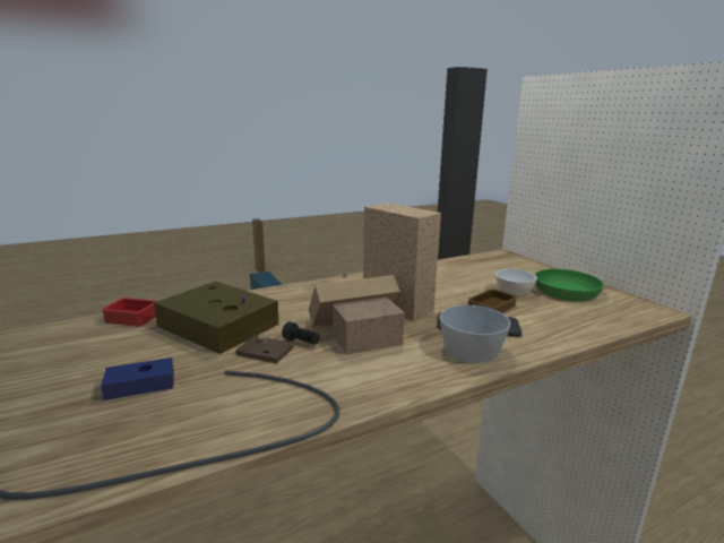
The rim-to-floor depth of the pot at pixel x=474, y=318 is 4.8 centimeters.
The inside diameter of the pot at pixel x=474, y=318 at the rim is 10.7 centimeters.
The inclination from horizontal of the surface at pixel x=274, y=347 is 0°.
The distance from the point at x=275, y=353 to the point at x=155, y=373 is 17.1 centimeters.
